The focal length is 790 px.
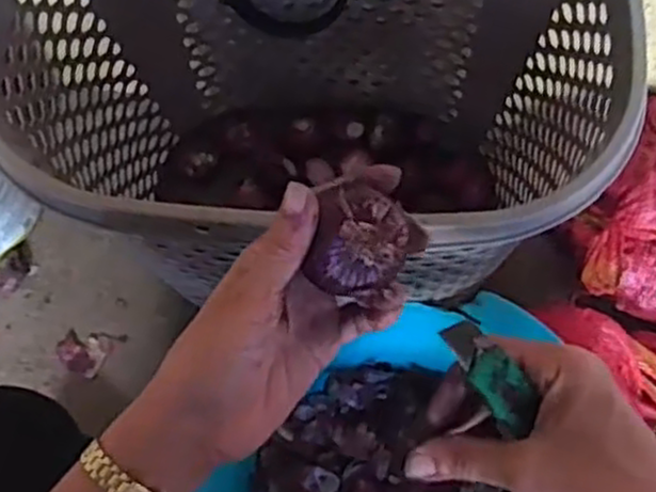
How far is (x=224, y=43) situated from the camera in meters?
0.82

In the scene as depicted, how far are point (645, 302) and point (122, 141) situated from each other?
561mm

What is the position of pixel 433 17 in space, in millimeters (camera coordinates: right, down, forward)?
(104, -223, 758)

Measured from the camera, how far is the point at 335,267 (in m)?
0.36

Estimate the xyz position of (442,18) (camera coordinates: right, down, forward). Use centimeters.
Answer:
(11.2, -22.1, 75.4)

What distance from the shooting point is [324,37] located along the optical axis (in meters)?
0.82

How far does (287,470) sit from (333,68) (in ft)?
1.40

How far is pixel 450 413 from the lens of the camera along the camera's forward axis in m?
0.37

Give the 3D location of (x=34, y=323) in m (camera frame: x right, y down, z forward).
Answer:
(-0.321, 0.085, 0.892)

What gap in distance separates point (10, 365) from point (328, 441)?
35.5 centimetres

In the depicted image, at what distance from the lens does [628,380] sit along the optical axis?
79.4 cm

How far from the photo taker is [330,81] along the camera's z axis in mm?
884

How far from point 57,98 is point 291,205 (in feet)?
1.23

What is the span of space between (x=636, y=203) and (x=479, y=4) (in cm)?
25.8

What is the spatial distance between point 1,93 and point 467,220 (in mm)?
321

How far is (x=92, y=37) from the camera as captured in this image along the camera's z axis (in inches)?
27.15

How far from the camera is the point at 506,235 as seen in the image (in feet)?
1.59

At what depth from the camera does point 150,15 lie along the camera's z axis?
2.422 feet
